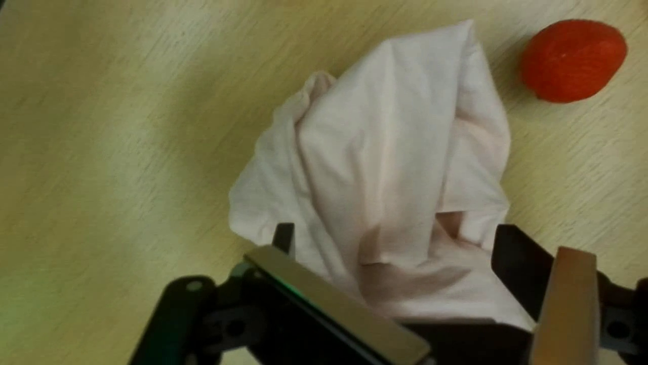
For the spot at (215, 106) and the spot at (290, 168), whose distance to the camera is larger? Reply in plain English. Comparing the spot at (290, 168) and the spot at (215, 106), the more distant object is the spot at (215, 106).
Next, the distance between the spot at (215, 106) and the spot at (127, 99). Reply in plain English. From the spot at (215, 106) to the spot at (127, 99) it is 5.9 centimeters.
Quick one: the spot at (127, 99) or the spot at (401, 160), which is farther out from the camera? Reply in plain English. Measured from the camera, the farther of the spot at (401, 160) and the spot at (127, 99) is the spot at (127, 99).
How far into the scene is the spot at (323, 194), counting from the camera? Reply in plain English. Along the camera's viewing axis, the spot at (323, 194) is 19.7 centimeters out.
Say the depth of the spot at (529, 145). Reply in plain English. The camera is separated from the spot at (529, 145) by 23.1 centimeters.
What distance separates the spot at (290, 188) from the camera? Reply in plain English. The camera depth at the spot at (290, 188) is 19.8 centimeters.
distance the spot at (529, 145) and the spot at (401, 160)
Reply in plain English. A string stretched from the spot at (529, 145) to the spot at (401, 160) would measure 9.1 centimeters.
